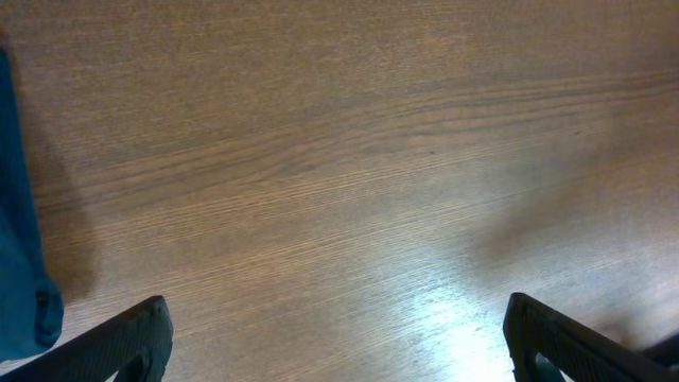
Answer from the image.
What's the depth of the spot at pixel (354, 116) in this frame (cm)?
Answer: 27.6 cm
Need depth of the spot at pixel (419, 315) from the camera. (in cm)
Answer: 31.6 cm
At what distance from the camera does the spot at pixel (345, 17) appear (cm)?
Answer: 26.5 cm
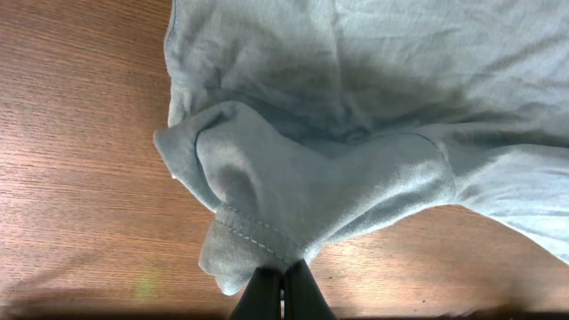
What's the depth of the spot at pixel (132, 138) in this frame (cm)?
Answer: 18.3 cm
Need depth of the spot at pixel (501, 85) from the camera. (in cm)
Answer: 22.3 cm
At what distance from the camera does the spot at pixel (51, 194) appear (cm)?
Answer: 18.7 cm
